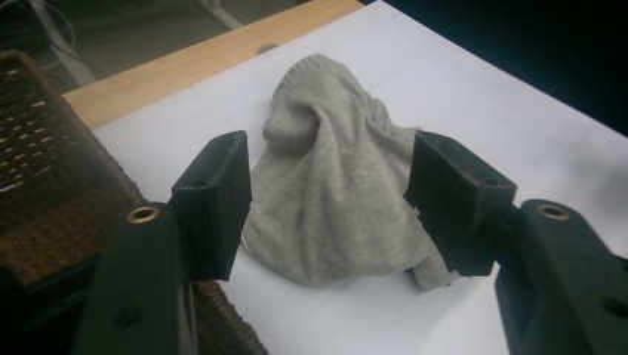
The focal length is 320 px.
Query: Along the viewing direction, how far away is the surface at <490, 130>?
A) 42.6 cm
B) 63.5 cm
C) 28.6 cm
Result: A
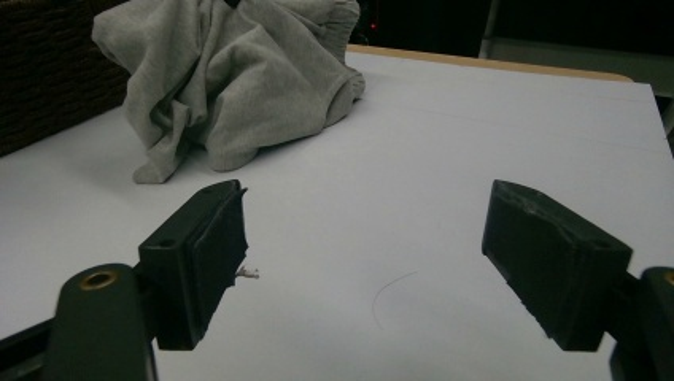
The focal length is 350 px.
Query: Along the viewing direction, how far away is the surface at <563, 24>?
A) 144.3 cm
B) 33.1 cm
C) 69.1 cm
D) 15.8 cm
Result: A
